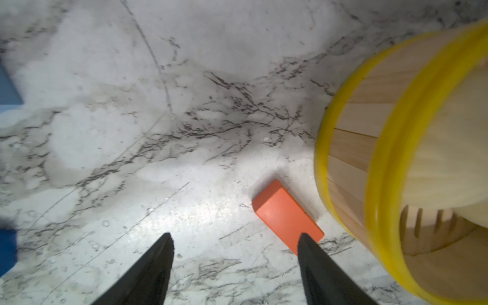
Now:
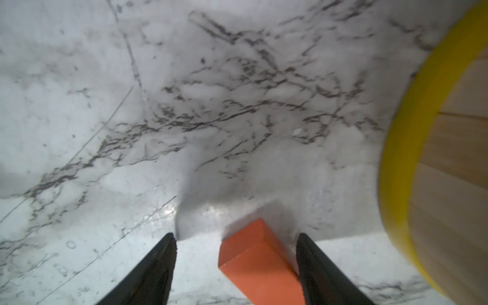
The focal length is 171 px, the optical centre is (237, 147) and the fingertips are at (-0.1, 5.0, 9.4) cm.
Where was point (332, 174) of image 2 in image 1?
[287, 165]
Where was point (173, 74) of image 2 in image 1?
[192, 104]
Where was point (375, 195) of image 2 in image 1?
[313, 178]
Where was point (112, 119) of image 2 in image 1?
[150, 131]
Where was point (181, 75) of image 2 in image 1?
[197, 105]
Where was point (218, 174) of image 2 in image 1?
[218, 166]
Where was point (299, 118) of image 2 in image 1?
[266, 131]
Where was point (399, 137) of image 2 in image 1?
[320, 141]
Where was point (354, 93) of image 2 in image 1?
[296, 117]
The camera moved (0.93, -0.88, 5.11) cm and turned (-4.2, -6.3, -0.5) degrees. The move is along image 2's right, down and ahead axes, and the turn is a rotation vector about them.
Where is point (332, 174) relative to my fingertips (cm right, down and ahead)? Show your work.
Match in image 1: (287, 165)
Lens distortion: small
Corrected for the turn = (287, 165) rotated by (4.2, 6.3, 0.5) degrees = (308, 153)
Parallax in x = 308 - 332 = -24 px
Pixels from centre = 308 - 237 = 71 px
Depth = (focal length * move right - pixels from centre * move ahead) / parallax = (171 * 0.93 - 71 * 5.11) / (-24) = (159.03 - 362.81) / (-24) = -203.78 / (-24) = 8.5 cm
Right of the camera = (x - centre x) * depth / focal length = (332 - 237) * 8.5 / 171 = 4.7 cm
Down from the camera = (y - centre y) * depth / focal length = (174 - 147) * 8.5 / 171 = 1.3 cm
From the fingertips = (right, down, depth) - fingertips = (4.7, 1.3, 8.5) - (-0.1, 5.0, 9.4) = (4.8, -3.7, -0.9) cm
Between the fingers? no
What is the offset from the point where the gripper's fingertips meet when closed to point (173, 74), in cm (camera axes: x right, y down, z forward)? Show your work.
Match in image 1: (192, 104)
Lens distortion: small
Corrected for the turn = (192, 104) rotated by (4.2, 6.3, 0.5) degrees = (211, 91)
Parallax in x = 211 - 173 = 38 px
Pixels from centre = 211 - 237 = -26 px
Depth = (focal length * move right - pixels from centre * move ahead) / parallax = (171 * 0.93 - (-26) * 5.11) / 38 = (159.03 - (-132.86)) / 38 = 291.89 / 38 = 7.7 cm
Right of the camera ≈ -2.8 cm
Down from the camera ≈ -3.1 cm
From the fingertips = (right, down, depth) - fingertips = (-2.8, -3.1, 7.7) - (-0.1, 5.0, 9.4) = (-2.7, -8.1, -1.7) cm
Between the fingers? no
